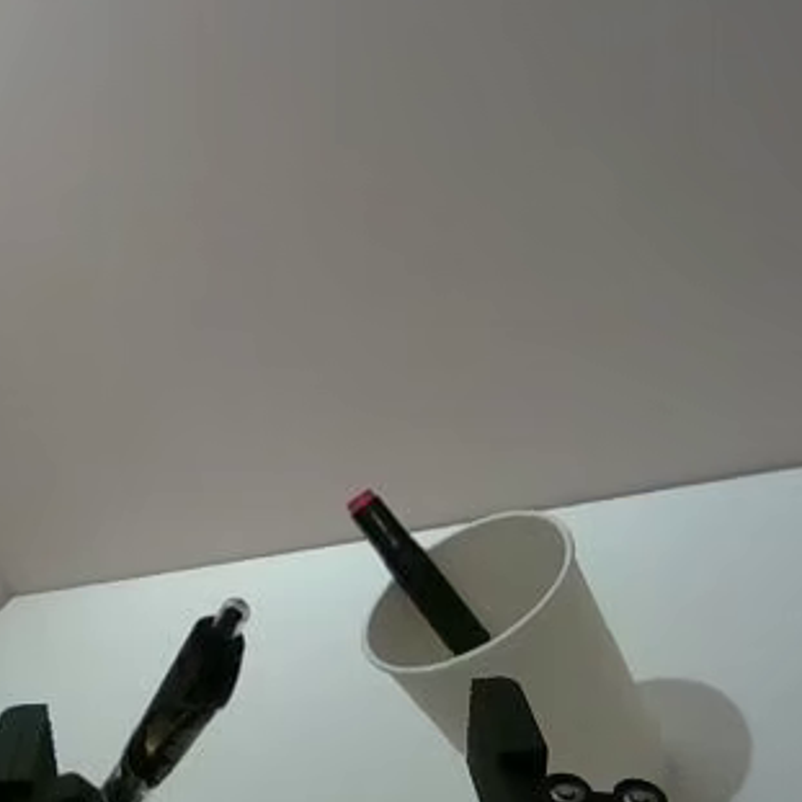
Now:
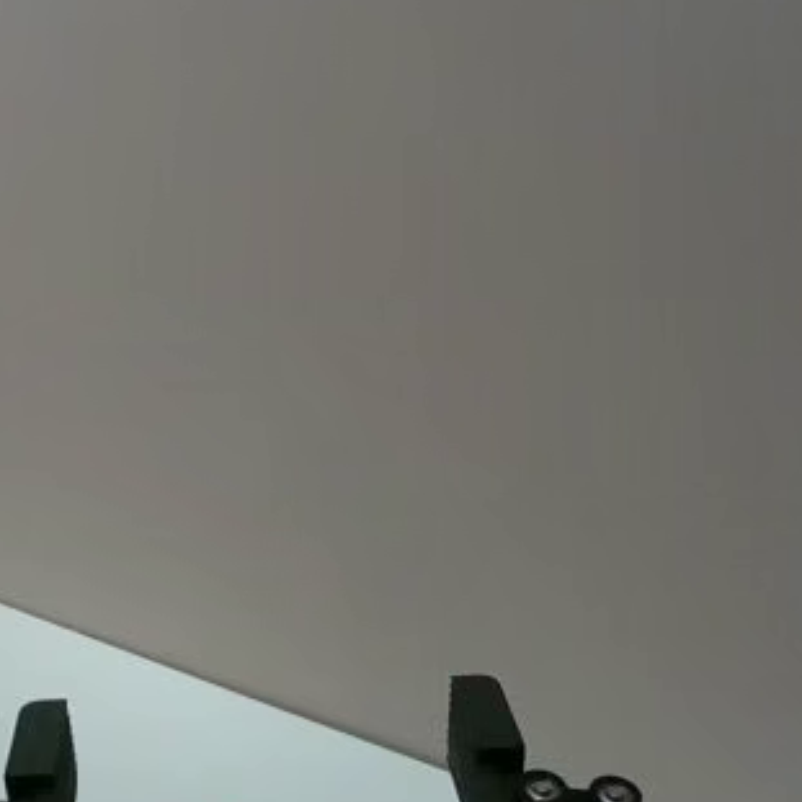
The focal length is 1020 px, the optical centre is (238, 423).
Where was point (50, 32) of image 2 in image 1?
[138, 119]
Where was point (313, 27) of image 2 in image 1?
[306, 50]
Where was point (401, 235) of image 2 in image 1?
[400, 154]
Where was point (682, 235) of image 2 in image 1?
[556, 83]
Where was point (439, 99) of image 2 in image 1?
[394, 62]
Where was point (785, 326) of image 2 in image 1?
[631, 110]
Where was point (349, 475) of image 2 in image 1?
[424, 332]
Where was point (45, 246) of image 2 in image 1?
[170, 266]
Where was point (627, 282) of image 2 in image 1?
[538, 123]
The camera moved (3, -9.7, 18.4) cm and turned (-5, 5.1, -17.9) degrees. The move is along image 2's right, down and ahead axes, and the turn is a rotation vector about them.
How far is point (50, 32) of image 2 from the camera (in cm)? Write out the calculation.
Same point in image 1: (138, 119)
Lens distortion: small
With the camera's turn undone = (138, 119) rotated by (5, -5.1, 17.9) degrees = (159, -14)
Parallax in x = 159 - 50 = 109 px
Pixels from centre = 159 - 238 = -79 px
Depth = (focal length × move right - pixels from centre × move ahead) / parallax = (1020 × 3 - (-79) × 18.4) / 109 = (3060 - (-1453.6)) / 109 = 4513.6 / 109 = 41.4 cm
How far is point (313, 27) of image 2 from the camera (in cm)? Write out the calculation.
Same point in image 1: (306, 50)
Lens distortion: small
With the camera's turn undone = (306, 50) rotated by (5, -5.1, 17.9) degrees = (346, -24)
Parallax in y = -24 - 27 = -51 px
Pixels from centre = -24 - 423 = -447 px
Depth = (focal length × move down - pixels from centre × move ahead) / parallax = (1020 × (-9.7) - (-447) × 18.4) / (-51) = (-9894 - (-8224.8)) / (-51) = -1669.2 / (-51) = 32.7 cm
